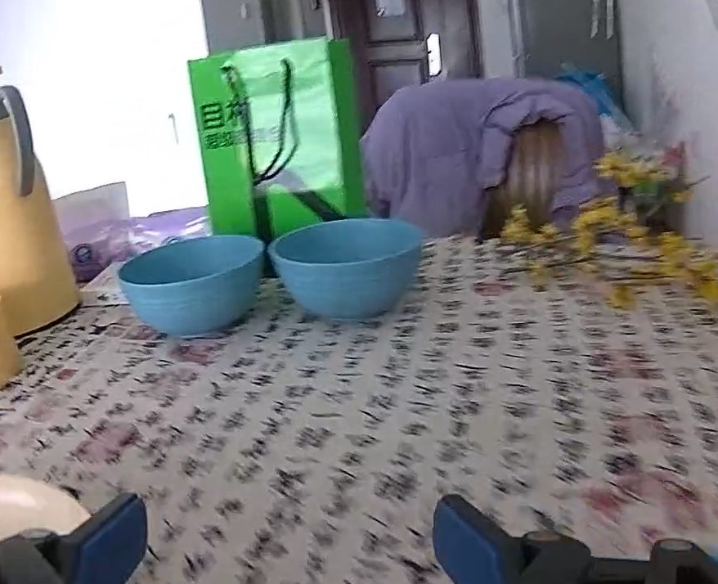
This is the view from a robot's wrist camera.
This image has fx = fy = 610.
Can you tell how far the spot at pixel (370,148) is from the camera? Give it in m. -> 1.33m
Can you tell how far the spot at pixel (159,191) is from the camera? Give it in m. -> 3.08m
Can you tell how far the spot at pixel (316,12) is from the camera? Give it in m. -> 4.47m
Can you tell how far the spot at pixel (40,393) is from the camera? Give it in m. -> 0.50m
Can you tell how far the spot at pixel (214,10) is from the camera? Give it in m. -> 2.84m
